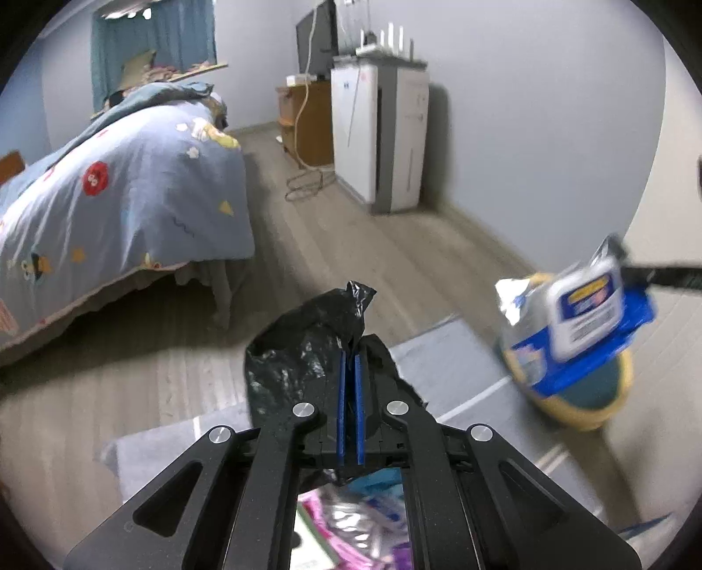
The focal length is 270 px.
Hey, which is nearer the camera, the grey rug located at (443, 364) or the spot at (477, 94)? The grey rug located at (443, 364) is nearer.
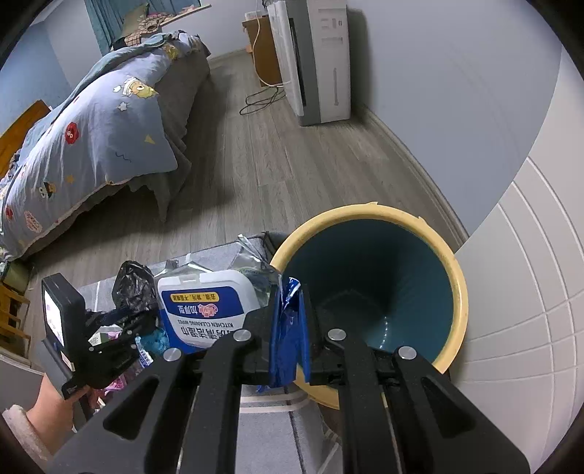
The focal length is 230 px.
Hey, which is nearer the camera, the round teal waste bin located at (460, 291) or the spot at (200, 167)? The round teal waste bin located at (460, 291) is nearer.
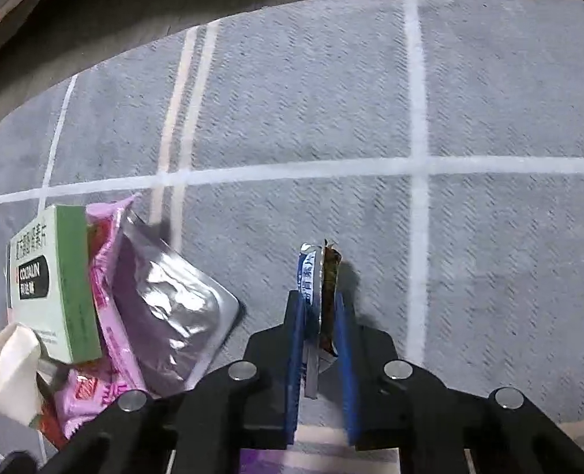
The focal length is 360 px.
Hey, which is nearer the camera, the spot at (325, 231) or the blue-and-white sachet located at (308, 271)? The blue-and-white sachet located at (308, 271) is nearer.
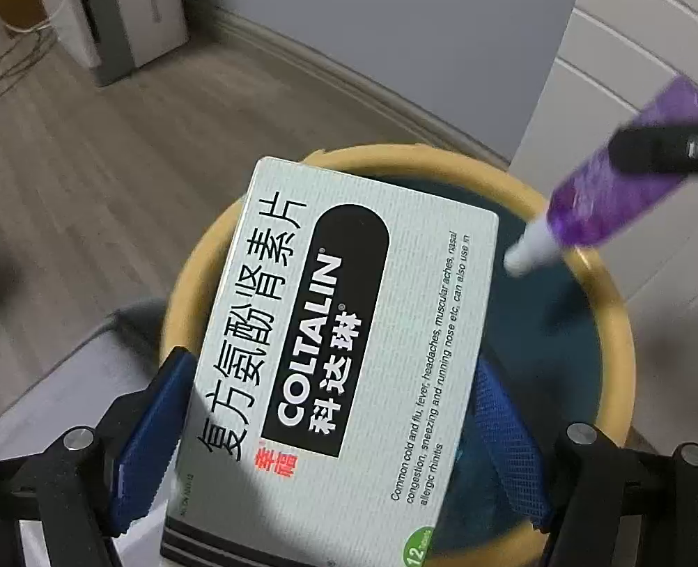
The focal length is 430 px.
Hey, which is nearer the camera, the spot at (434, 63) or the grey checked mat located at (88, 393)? The grey checked mat located at (88, 393) is nearer.
